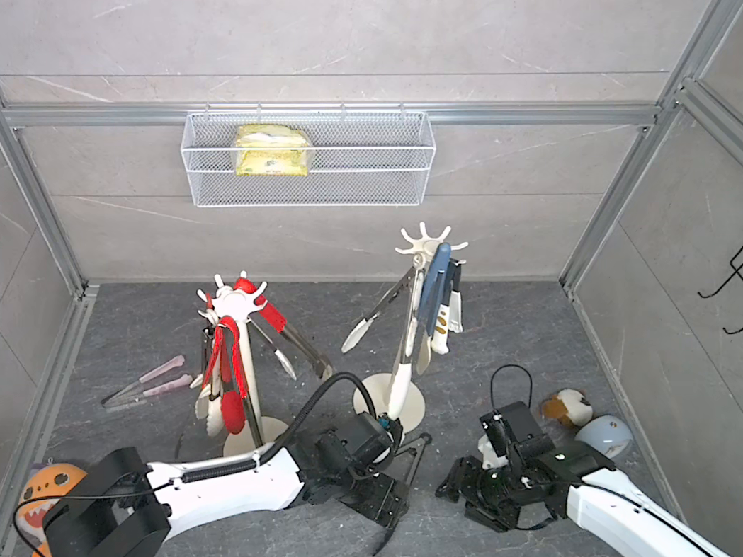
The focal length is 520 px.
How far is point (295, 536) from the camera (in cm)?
86.0
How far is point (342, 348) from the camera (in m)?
0.86
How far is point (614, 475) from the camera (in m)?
0.56
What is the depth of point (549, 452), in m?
0.62
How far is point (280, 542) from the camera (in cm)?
85.2
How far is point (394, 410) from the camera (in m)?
0.76
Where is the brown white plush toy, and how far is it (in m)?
(570, 405), 0.990 m
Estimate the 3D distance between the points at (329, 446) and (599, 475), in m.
0.30
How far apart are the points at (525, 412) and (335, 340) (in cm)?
50.3
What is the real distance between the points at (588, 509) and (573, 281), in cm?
83.9
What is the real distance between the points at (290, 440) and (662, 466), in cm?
80.8
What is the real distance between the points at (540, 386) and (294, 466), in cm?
68.1
